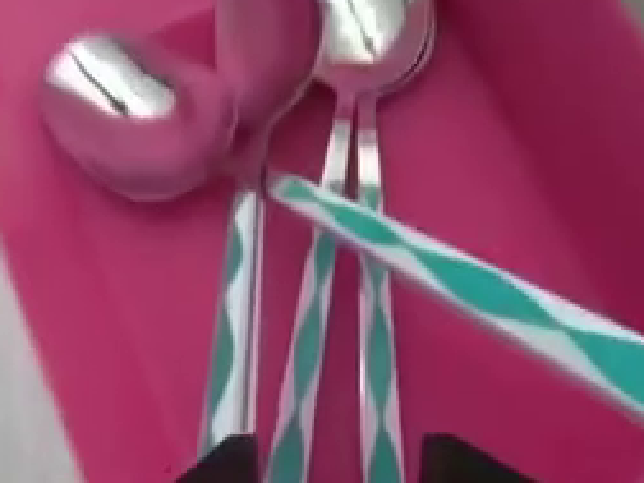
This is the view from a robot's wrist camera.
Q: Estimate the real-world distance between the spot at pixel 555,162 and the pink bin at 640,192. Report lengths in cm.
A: 2.8 cm
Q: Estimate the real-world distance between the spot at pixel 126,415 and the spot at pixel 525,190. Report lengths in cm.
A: 11.5 cm
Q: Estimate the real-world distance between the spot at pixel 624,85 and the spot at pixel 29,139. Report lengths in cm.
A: 13.7 cm
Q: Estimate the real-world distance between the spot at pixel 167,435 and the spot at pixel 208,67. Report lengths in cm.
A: 9.2 cm
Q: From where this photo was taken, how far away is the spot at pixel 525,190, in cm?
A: 21.4 cm
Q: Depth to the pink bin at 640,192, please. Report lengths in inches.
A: 7.0 in
